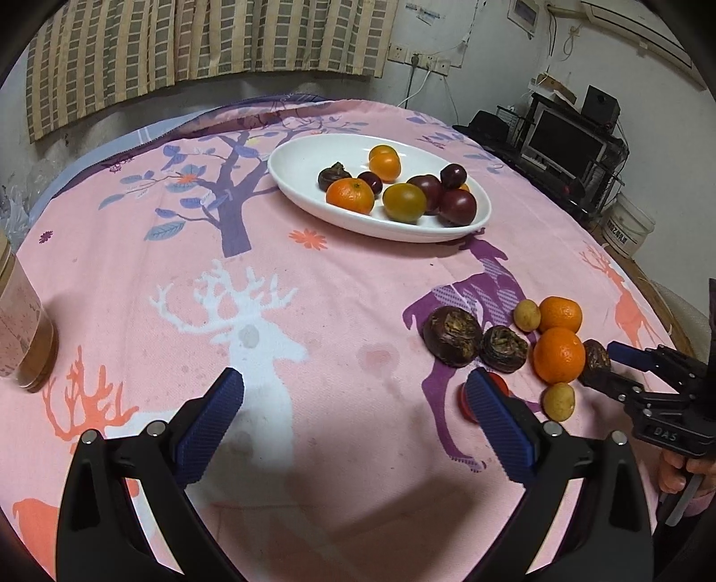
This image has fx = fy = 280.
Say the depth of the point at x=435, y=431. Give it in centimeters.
13.7
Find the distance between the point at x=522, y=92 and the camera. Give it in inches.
41.2
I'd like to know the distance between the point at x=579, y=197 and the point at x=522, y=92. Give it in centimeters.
82.7
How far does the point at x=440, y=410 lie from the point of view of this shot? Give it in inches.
5.8
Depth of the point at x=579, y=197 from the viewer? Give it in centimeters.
78.8
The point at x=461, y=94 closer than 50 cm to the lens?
no
